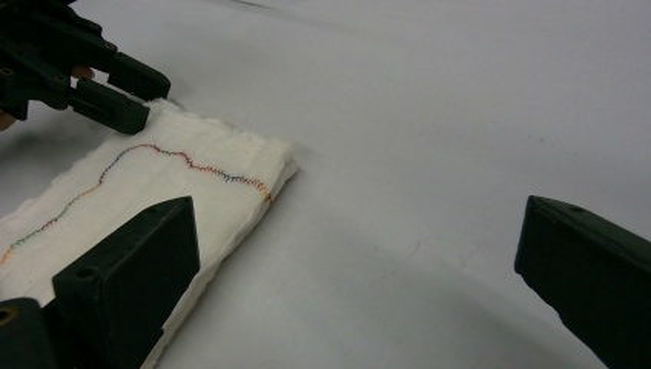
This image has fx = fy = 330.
Prompt: distance from camera to the surface at (x=158, y=248)?
Response: The surface at (x=158, y=248) is at a depth of 7.3 cm.

Prompt: Would you say the surface at (x=294, y=229) lies more than 6.7 cm from where the camera is? Yes or no?
Response: yes

Prompt: Which lies at a shorter distance from the camera: the surface at (x=472, y=137) or the surface at (x=501, y=326)?
Response: Of the two, the surface at (x=472, y=137) and the surface at (x=501, y=326), the one nearest the camera is the surface at (x=501, y=326).

Prompt: Checking: how far is the surface at (x=89, y=68) from my camera right now?
Response: Seen from the camera, the surface at (x=89, y=68) lies at a depth of 23.6 cm.

